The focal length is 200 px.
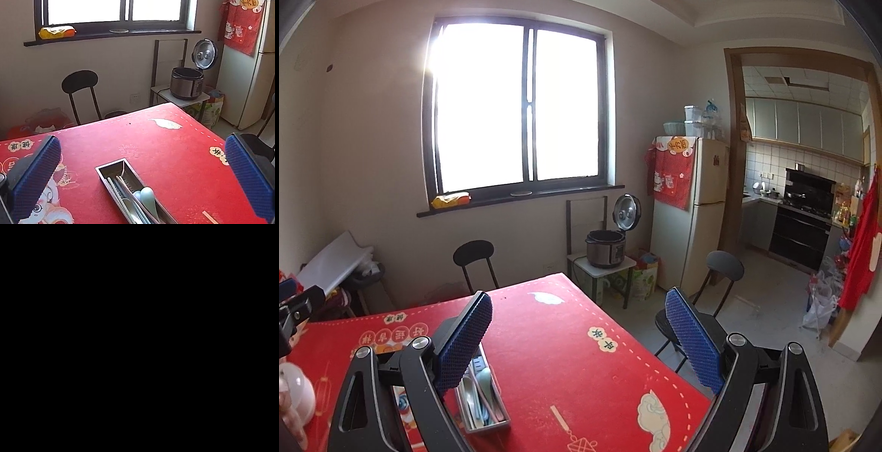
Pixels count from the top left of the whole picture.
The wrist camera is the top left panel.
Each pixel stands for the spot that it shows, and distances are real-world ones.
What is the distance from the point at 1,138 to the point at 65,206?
1.132 metres

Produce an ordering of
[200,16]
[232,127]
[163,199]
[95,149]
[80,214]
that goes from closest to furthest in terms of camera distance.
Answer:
[80,214]
[163,199]
[95,149]
[200,16]
[232,127]

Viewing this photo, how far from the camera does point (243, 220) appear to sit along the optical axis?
45.3 cm

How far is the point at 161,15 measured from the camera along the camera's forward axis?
1.737 m

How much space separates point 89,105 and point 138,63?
0.534 m

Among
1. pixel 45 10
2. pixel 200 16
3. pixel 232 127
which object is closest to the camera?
pixel 45 10

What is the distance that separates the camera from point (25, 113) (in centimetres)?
134.2

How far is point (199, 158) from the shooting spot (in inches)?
26.79

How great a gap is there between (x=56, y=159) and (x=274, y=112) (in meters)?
2.921

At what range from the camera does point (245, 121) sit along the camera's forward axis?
198.8 centimetres

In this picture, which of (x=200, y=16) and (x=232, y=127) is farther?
(x=232, y=127)

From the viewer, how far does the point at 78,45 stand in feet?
4.347

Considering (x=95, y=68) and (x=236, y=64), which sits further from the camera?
(x=236, y=64)

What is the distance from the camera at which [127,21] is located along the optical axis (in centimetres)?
155.7

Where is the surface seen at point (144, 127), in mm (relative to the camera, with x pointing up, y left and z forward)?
(-63, -28, 822)

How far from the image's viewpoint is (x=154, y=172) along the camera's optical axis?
2.050ft

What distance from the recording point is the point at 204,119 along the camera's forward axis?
2003 mm

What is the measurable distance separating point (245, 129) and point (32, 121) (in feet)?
6.811

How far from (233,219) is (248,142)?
2.845 feet

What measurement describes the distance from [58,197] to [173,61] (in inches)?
64.12

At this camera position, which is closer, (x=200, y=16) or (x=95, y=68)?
(x=95, y=68)

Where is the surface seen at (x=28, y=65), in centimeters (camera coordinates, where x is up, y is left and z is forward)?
(28.4, 74.1, 121.1)

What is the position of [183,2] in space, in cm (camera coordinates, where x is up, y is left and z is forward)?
(106.3, -46.2, 176.3)
